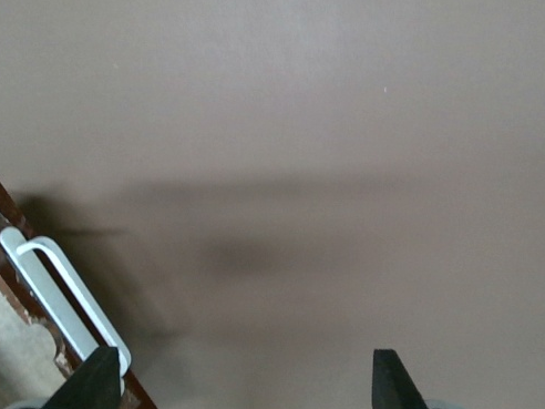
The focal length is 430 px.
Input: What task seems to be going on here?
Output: The gripper may be moving near a handle to take hold of it, but no contact is visible yet.
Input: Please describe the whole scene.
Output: A mostly bare, greyish-brown surface fills the view, with soft dark shadows across the middle. At the left edge, a white handle sits at a slant beside a dark brown, wood-like edge and a pale patch. Two dark gripper tips reach in from the bottom.
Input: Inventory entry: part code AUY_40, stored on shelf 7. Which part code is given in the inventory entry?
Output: AUY_40
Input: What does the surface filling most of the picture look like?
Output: Plain, smooth, greyish-brown surface
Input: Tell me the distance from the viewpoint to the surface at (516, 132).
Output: 532 millimetres
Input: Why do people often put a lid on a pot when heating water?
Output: A lid keeps heat in, so the water boils sooner.
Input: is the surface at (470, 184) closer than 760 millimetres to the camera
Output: Yes
